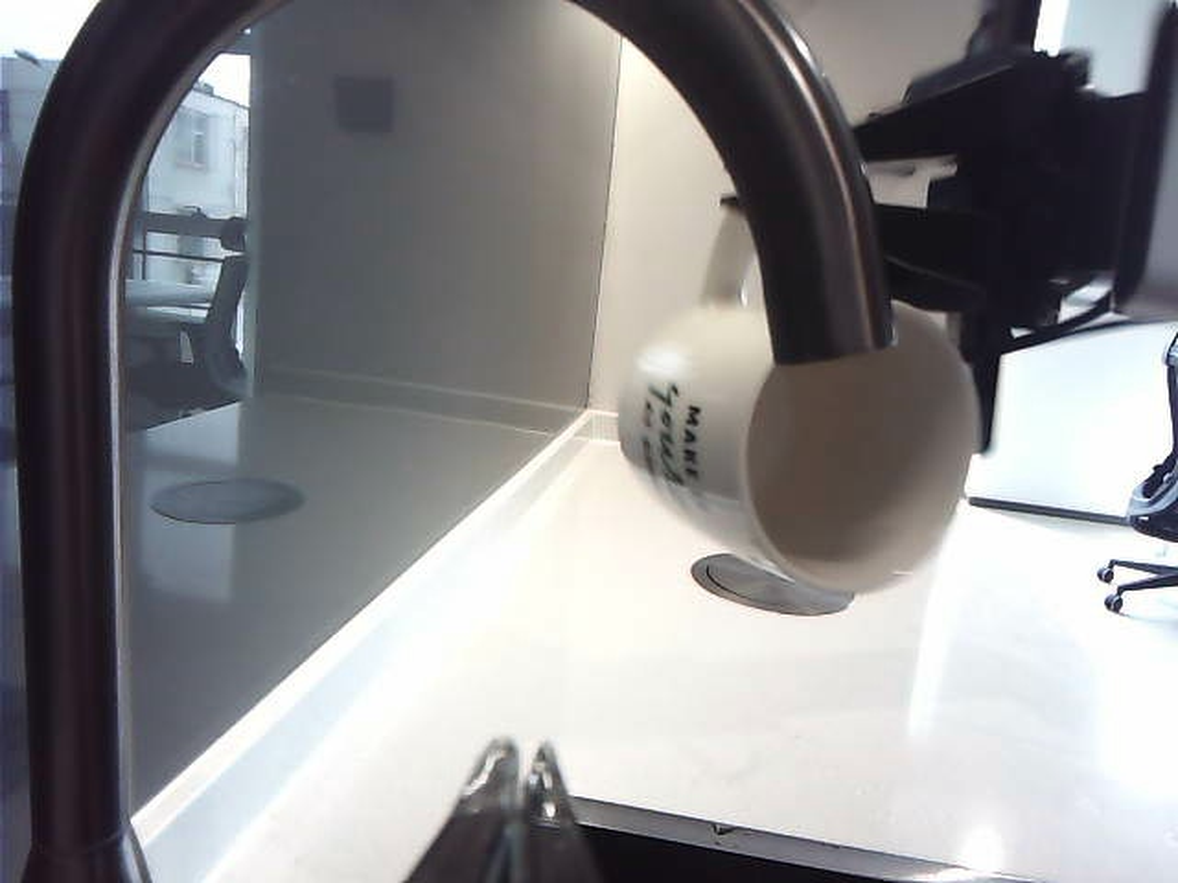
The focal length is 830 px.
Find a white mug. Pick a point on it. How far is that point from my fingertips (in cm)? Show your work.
Where the fingertips would meet: at (522, 778), depth: about 9.5 cm
White mug: at (823, 470), depth: about 28.6 cm
Ahead = object depth - fingertip depth = 28.6 - 9.5 = 19.1 cm
Right of the fingertips: about 8.4 cm
Down from the fingertips: about -2.9 cm
Distance = sqrt(ahead^2 + right^2 + down^2) = sqrt(19.1^2 + 8.4^2 + (-2.9)^2) = 21.1 cm
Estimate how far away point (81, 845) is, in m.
0.23
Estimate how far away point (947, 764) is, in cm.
56.8
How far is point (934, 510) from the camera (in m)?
0.27
